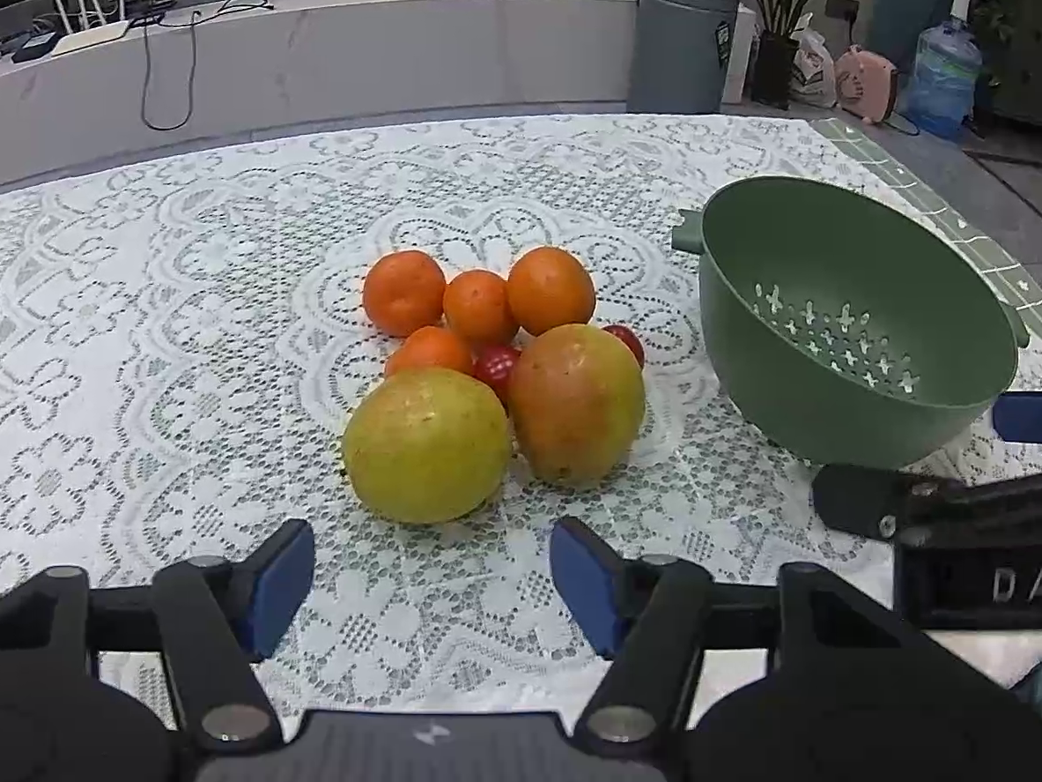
measured depth of the red-and-yellow mango ... 0.267 meters.
measured distance the green colander at (858,279) to the yellow-green round fruit at (427,446) ... 0.311 meters.
the yellow-green round fruit grasp width ... 0.067 meters.
distance from camera to the yellow-green round fruit ... 0.247 meters.
